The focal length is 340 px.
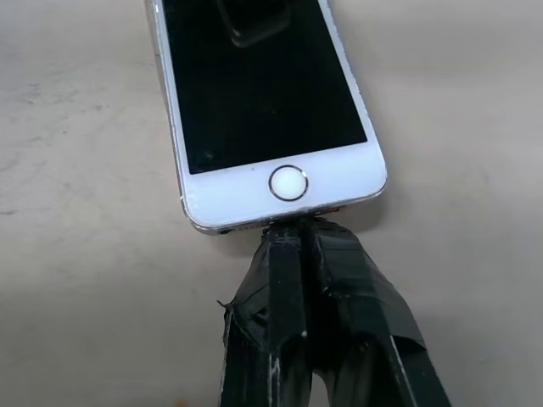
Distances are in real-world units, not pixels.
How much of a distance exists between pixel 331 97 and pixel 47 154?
0.088 m

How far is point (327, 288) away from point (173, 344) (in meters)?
0.050

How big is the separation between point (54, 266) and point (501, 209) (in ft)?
0.442

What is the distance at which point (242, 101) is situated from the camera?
0.098 meters

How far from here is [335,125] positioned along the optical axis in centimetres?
9.7

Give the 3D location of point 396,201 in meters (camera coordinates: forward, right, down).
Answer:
(0.104, 0.040, 0.000)

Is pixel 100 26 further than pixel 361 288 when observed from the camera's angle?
Yes

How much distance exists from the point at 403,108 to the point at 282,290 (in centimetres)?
8.1

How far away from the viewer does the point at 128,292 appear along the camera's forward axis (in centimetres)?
9.2

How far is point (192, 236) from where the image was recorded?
98mm

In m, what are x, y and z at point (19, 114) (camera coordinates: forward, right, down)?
(0.105, -0.078, -0.028)

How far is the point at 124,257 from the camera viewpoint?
0.095 m

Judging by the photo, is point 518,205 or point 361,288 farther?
point 518,205

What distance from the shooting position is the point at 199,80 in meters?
0.100

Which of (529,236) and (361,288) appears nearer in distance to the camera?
(361,288)

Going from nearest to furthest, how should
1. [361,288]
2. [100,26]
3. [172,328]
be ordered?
[361,288]
[172,328]
[100,26]

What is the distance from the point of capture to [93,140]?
0.341ft

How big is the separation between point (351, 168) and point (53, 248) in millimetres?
88

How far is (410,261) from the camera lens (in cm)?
9.9

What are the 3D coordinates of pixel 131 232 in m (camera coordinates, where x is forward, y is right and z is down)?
(0.097, -0.039, 0.009)

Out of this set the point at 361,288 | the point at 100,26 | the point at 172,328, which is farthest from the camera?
the point at 100,26

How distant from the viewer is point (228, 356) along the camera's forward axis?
5.6 centimetres

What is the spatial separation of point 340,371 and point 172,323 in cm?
5.0
